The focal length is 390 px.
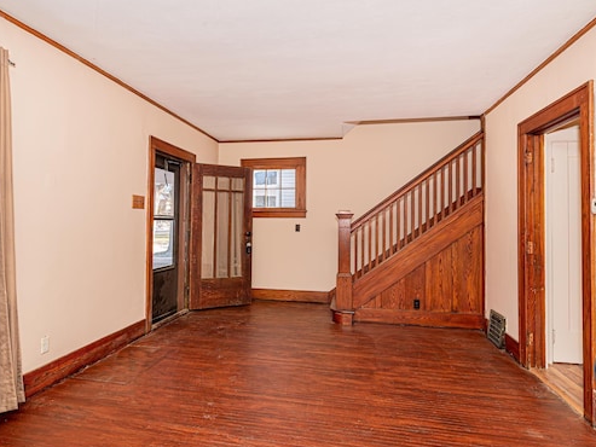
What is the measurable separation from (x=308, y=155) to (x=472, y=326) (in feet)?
10.9

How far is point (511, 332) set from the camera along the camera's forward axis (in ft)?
13.0

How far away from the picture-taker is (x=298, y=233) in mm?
6304

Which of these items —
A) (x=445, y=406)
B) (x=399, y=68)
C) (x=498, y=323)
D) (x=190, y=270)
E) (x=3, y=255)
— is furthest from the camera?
(x=190, y=270)

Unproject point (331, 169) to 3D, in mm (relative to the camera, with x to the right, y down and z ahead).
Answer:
(519, -841, 6154)

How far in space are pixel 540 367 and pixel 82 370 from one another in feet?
13.0

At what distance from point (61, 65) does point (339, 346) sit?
3566 mm

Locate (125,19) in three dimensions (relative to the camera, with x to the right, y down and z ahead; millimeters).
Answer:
(-1153, -1357, 2541)

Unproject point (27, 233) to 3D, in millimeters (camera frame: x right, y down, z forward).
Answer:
(-1921, 73, 2682)

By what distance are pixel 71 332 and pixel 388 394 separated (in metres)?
2.57

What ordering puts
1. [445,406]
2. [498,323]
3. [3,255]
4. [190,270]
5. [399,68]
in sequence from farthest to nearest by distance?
1. [190,270]
2. [498,323]
3. [399,68]
4. [445,406]
5. [3,255]

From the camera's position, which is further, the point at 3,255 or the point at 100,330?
the point at 100,330

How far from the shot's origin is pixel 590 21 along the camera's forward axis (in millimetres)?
2619

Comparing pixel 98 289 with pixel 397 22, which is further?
pixel 98 289

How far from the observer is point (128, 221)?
3.97m

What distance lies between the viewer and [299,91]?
13.3 feet

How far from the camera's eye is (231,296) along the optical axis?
5.73m

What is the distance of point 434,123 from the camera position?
5.79m

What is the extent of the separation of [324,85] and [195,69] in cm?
125

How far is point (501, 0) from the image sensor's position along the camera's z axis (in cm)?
240

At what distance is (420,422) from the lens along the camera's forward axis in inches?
102

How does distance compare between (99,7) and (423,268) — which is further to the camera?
(423,268)

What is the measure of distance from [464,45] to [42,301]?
370 cm
